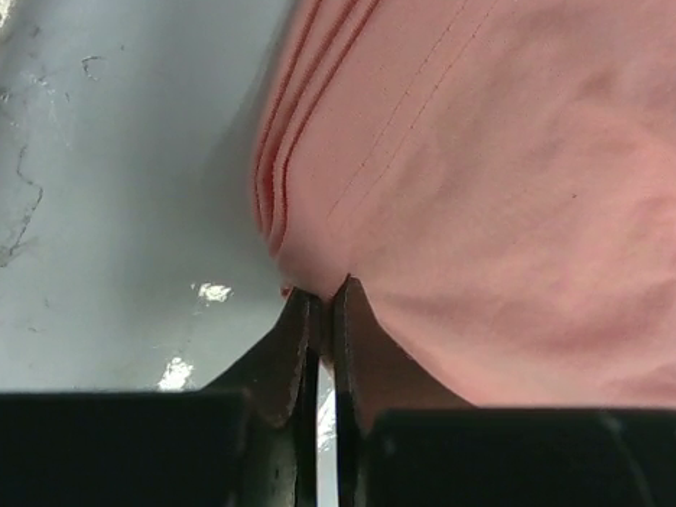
- depth of point (626, 215) (centimeters): 16.8
- depth of point (507, 288) (centimeters): 16.8
- depth of point (630, 283) (centimeters): 18.1
- depth of point (198, 91) (centimeters): 11.9
